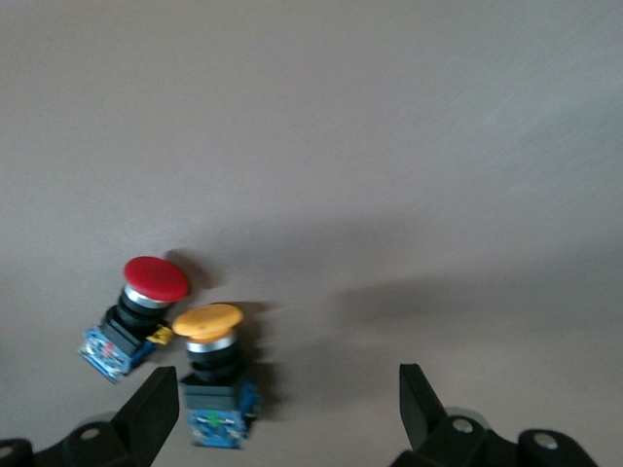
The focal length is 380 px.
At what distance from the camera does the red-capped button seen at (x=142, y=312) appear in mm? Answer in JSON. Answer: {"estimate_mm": 219}
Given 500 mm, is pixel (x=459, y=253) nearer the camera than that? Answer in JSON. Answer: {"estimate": true}
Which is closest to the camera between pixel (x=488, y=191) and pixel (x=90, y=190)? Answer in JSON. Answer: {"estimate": "pixel (x=488, y=191)"}
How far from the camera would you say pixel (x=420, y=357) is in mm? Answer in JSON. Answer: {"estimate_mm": 216}
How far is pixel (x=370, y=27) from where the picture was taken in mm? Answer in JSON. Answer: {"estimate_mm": 203}
